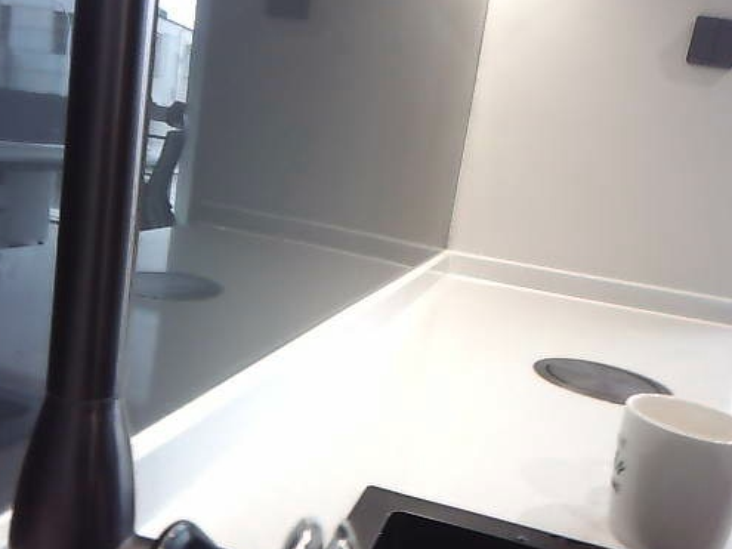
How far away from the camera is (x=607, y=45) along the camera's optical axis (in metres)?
1.239

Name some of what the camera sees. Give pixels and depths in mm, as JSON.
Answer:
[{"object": "round dark disc", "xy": [601, 381], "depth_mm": 826}, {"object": "faucet", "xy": [99, 221], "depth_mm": 215}, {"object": "mug", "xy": [679, 477], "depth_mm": 428}]

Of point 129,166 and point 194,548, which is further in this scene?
point 129,166

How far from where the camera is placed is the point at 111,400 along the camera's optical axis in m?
0.232

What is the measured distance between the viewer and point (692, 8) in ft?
3.920

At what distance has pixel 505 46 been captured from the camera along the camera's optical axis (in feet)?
4.221

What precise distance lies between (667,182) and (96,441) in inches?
48.75

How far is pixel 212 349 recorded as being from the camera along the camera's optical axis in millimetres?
516

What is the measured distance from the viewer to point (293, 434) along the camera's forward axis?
566mm

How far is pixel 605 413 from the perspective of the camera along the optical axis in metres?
0.714

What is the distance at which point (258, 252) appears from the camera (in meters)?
0.562

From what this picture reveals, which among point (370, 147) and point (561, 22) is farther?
point (561, 22)

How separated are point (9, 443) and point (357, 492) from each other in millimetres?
237

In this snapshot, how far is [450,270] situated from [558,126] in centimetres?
35.6

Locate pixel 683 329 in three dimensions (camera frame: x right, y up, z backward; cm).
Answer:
(58.0, -10.0, -120.8)

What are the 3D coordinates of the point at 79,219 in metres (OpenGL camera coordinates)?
(-0.089, 0.017, -0.214)

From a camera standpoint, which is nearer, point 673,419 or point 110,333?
point 110,333

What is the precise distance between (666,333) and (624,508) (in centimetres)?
76.8
